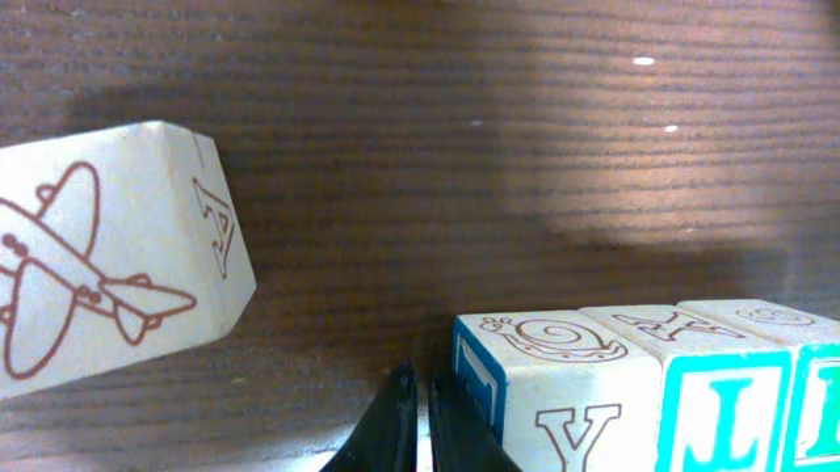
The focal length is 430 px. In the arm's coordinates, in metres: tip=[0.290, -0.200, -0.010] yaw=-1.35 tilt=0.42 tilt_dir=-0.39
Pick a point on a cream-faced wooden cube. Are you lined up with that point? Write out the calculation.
Cream-faced wooden cube: at (129, 283)
Spot straight below the gripper: (415, 381)
Offset right in the picture ≈ -0.045 m
Offset up in the picture ≈ 0.032 m
Picture right, in the arm's axes = (cos(yaw), sin(yaw)) = (cos(-1.35), sin(-1.35)) = (0.219, -0.976)
Picture up, in the arm's axes = (-sin(yaw), cos(yaw)) = (0.976, 0.219)
Move = offset right × picture right + offset up × picture up = -0.045 × (0.219, -0.976) + 0.032 × (0.976, 0.219) = (0.021, 0.051) m
New position = tip + move = (0.290, -0.200) + (0.021, 0.051) = (0.311, -0.149) m
Length of the move = √(0.021² + 0.051²) = 0.055 m
Lined up (within 0.02 m)? 0.055 ≥ 0.02, so no
